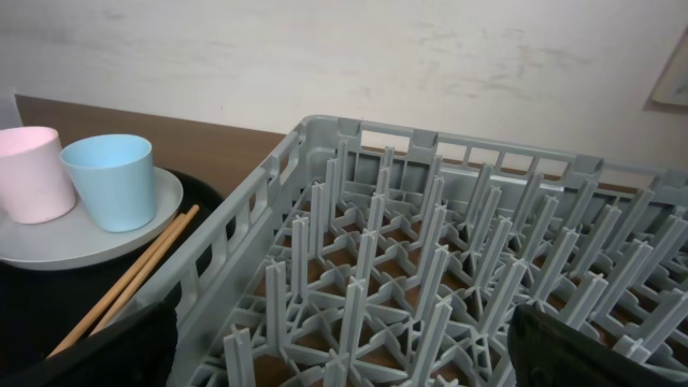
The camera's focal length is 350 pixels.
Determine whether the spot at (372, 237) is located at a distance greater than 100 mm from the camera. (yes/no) yes
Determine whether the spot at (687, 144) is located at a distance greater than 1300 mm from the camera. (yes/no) no
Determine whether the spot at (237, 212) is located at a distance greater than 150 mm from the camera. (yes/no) yes
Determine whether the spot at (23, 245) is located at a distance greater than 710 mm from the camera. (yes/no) no
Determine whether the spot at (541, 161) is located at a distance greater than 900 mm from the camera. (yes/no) no
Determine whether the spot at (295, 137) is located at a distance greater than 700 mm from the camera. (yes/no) no
